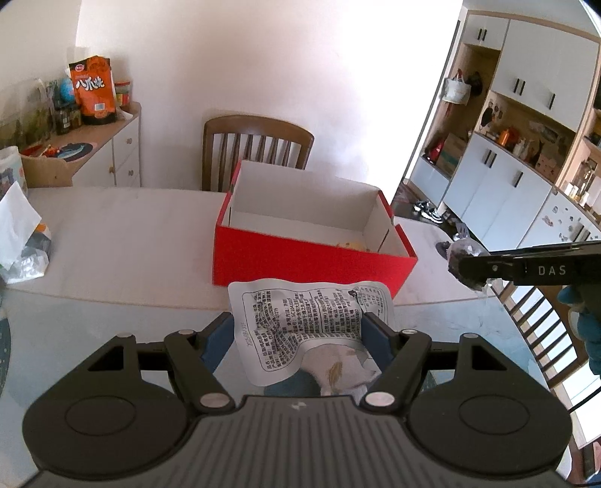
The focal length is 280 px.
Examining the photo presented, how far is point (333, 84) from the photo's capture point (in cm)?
102.3

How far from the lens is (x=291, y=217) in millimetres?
561

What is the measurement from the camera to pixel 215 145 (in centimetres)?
108.0

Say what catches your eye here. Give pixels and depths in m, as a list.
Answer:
- white sachet (300, 319): 0.148 m

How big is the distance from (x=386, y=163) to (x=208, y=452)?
1445 mm

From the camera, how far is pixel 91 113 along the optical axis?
0.70 m

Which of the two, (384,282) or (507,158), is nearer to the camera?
(384,282)

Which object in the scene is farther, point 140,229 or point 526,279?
point 140,229

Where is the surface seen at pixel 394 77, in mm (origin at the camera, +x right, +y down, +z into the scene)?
(426, -761, 1022)

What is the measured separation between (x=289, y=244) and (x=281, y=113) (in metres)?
0.93

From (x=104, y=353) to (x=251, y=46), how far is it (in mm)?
1141

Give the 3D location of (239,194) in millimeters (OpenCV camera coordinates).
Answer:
(-112, -104, 521)

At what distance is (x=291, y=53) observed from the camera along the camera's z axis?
910 mm

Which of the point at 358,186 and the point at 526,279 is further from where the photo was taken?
the point at 358,186

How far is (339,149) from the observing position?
4.066 feet

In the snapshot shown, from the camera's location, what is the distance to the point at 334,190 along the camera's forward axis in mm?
527

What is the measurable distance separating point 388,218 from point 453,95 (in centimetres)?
284.9

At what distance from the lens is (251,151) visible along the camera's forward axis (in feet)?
3.79
